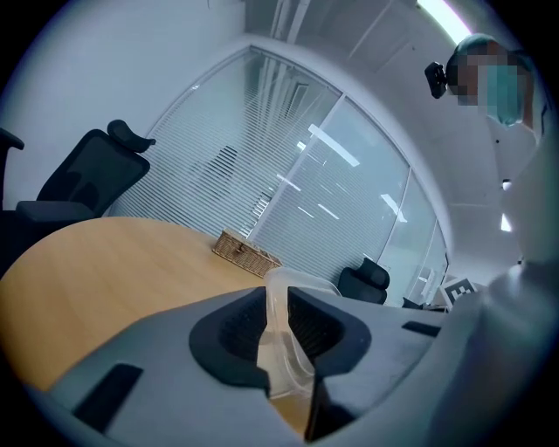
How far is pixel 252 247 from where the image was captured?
0.545 metres

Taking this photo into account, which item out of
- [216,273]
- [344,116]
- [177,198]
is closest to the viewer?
[216,273]

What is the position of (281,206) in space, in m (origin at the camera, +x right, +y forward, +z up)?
(0.018, 0.891, 0.115)

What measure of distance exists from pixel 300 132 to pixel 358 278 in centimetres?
127.3

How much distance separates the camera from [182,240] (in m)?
0.424

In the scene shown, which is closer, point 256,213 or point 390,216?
point 256,213

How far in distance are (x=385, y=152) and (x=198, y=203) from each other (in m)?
1.799

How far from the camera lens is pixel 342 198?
38.73 inches

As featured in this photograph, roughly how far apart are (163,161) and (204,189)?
406mm

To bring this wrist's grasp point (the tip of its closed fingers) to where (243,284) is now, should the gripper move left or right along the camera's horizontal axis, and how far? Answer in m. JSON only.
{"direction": "left", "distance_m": 0.129}

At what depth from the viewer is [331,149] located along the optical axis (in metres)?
0.945

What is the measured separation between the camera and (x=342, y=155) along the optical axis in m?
0.968

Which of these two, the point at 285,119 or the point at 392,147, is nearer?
the point at 285,119

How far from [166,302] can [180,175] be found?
880 millimetres

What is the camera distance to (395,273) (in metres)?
1.171

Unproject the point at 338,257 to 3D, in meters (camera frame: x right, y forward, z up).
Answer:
(0.482, 1.003, -0.283)

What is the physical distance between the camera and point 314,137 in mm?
907

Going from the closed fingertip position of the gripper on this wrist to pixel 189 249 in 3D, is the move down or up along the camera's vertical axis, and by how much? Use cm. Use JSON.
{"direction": "down", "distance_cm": 3.8}

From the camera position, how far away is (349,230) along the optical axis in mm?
1011

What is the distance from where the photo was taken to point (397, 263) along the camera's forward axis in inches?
46.14

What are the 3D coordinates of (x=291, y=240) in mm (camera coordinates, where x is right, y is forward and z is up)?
(86, 915, -121)

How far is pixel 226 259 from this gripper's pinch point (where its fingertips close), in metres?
0.478

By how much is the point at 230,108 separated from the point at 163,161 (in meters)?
0.628

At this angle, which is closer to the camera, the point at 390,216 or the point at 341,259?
the point at 341,259

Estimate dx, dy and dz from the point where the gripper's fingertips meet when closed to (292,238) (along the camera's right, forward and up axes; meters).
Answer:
(0.084, 0.806, -0.055)

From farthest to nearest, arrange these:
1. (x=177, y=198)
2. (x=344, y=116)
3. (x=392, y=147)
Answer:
1. (x=392, y=147)
2. (x=344, y=116)
3. (x=177, y=198)

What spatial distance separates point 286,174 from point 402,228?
1.415m
